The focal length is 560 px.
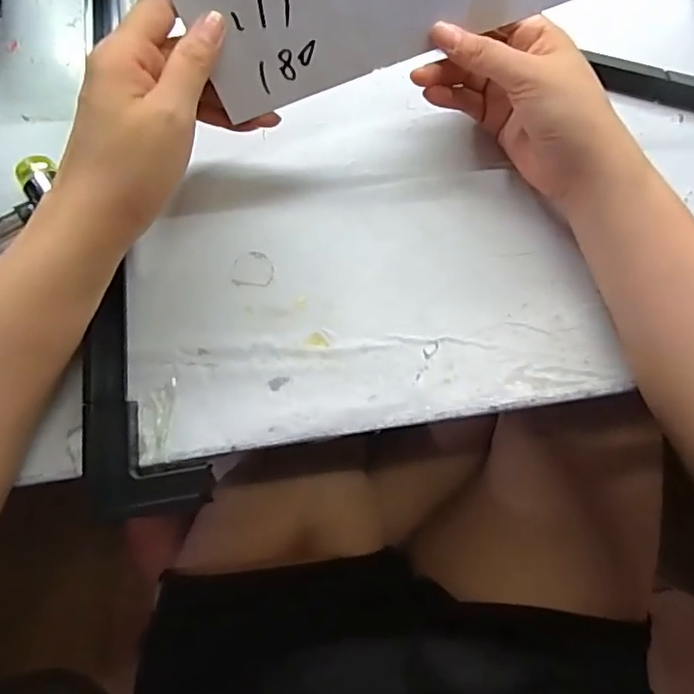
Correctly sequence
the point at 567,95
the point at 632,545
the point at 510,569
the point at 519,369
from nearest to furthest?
the point at 567,95 < the point at 519,369 < the point at 632,545 < the point at 510,569

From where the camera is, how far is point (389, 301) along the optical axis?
12.81 inches

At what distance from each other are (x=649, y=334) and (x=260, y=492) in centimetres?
33.1

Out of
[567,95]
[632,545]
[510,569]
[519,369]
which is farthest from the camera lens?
[510,569]

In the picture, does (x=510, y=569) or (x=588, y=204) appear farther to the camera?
(x=510, y=569)

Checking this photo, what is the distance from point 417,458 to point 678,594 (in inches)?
13.38

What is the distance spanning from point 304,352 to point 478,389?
9.9 centimetres

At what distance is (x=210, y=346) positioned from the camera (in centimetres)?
33.2

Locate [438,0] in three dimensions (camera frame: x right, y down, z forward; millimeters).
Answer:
(49, -188, 272)

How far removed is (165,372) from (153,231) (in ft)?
0.278

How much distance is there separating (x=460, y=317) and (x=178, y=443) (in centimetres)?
16.7

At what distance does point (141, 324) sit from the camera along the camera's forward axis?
332 millimetres

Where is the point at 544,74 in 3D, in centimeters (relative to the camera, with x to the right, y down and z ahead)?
(10.0, -13.7, 25.7)

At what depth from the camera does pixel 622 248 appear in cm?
27.4

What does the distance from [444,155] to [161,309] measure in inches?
7.58

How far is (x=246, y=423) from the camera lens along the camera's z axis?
0.323 metres

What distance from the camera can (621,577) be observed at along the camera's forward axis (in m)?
0.452

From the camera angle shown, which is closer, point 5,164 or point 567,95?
point 567,95

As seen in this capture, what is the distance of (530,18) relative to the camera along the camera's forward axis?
274 millimetres

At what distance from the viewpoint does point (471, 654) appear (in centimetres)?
39.5

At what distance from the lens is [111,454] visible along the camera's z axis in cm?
31.4

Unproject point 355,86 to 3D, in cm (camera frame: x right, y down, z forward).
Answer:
(0.5, -17.2, 34.5)

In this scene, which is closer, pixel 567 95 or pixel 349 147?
pixel 567 95
